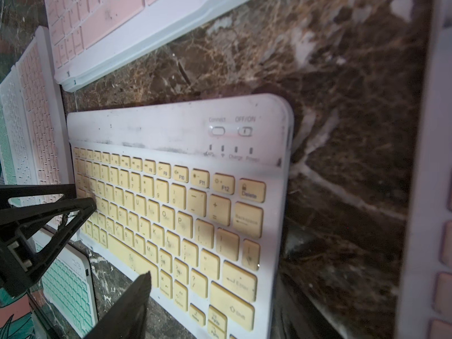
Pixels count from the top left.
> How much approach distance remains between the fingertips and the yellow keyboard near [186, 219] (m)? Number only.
0.035
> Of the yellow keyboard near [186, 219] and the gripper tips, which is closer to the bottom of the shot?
the gripper tips
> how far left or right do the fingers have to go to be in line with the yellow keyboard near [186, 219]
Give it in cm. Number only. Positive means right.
-1.7
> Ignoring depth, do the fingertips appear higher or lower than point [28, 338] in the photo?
higher
